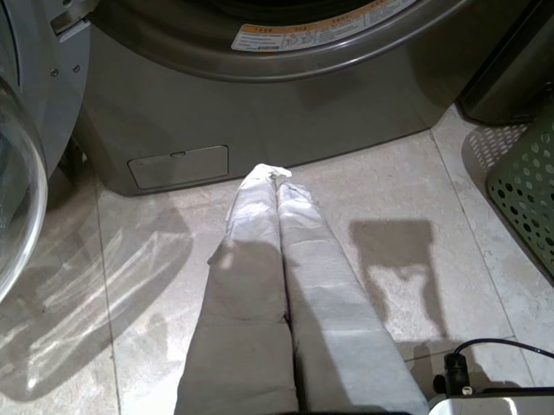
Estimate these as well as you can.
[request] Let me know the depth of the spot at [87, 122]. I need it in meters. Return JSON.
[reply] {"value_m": 0.566}
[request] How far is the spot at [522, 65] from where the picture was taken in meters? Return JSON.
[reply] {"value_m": 0.787}
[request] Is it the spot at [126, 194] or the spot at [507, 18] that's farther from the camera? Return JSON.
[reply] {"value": "spot at [126, 194]"}
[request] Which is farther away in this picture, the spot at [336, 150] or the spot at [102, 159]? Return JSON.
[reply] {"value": "spot at [336, 150]"}
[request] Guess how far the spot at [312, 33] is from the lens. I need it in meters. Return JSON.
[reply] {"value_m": 0.578}
